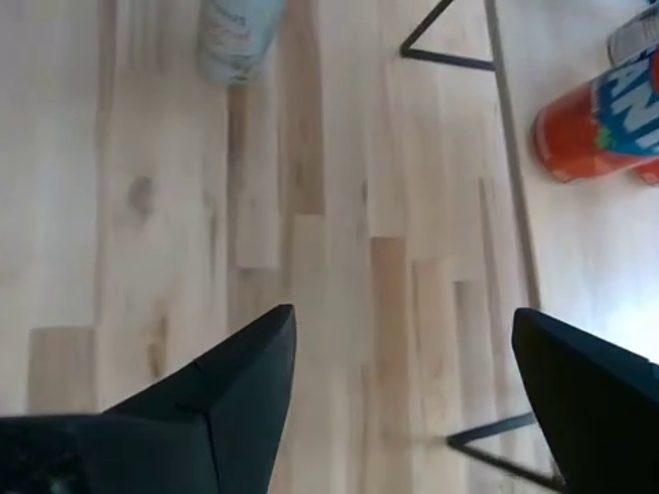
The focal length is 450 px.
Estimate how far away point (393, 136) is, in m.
0.46
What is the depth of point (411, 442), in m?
0.42
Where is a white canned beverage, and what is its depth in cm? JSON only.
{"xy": [239, 21], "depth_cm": 31.5}
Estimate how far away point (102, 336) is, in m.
0.33
